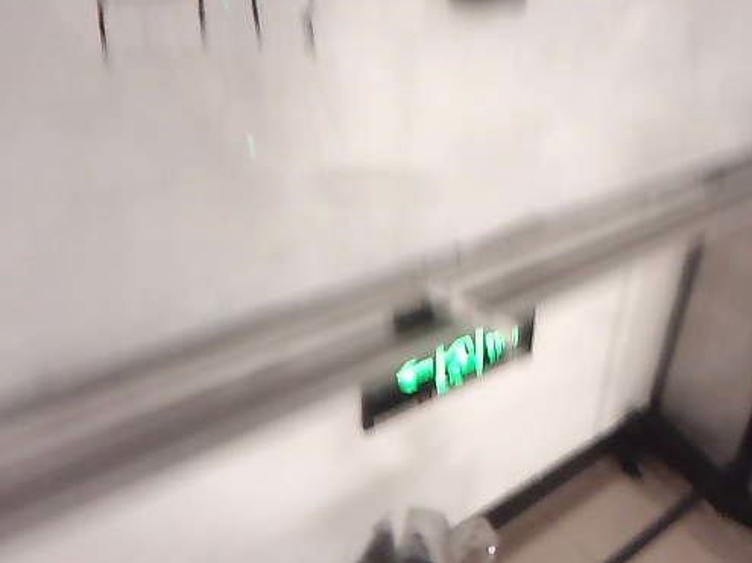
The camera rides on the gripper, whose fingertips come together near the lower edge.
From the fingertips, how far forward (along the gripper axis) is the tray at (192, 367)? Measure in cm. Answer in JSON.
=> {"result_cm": 31.7}
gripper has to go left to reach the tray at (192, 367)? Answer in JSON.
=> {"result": true}
